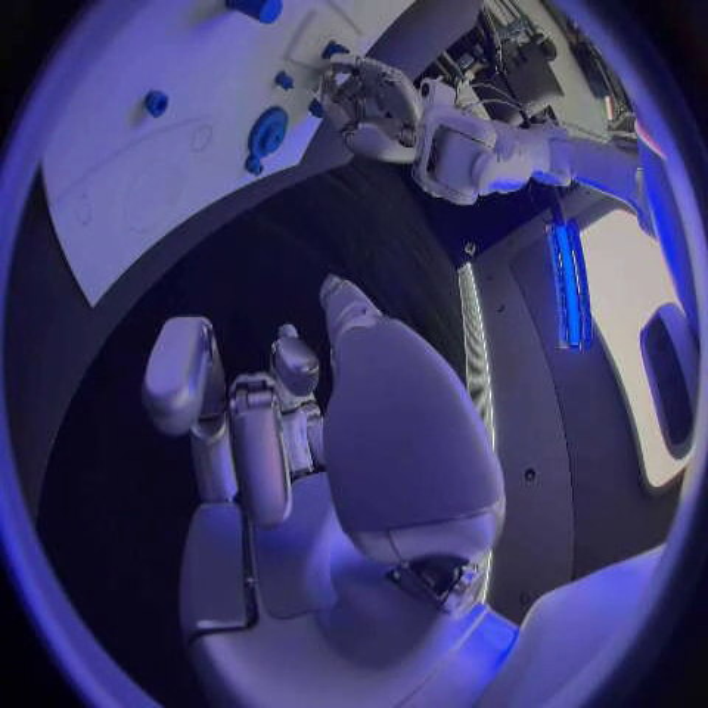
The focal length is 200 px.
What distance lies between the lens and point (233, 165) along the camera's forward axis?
0.18 meters

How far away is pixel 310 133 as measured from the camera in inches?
10.72

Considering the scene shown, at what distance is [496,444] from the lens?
3.528ft

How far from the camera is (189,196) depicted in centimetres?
15.3

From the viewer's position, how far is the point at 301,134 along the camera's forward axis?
0.26 meters

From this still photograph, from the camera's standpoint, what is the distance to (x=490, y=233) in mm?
2007
